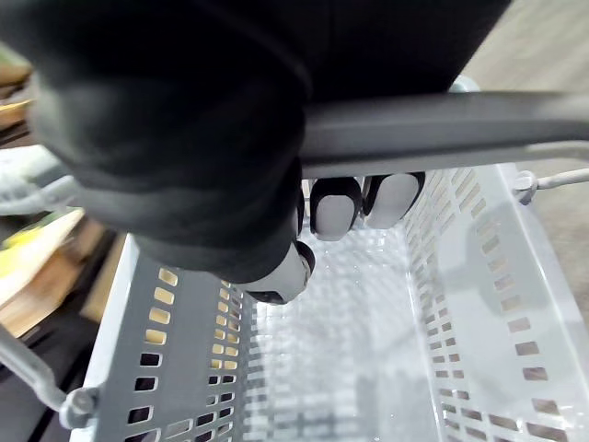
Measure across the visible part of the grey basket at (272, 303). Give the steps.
Actual size: about 25.4 cm
Endpoints: (108, 303), (574, 303)
Size in the image = 574 - 108 = 466 px
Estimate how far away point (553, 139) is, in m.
0.062
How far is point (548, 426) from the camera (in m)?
0.134
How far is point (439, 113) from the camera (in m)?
0.060
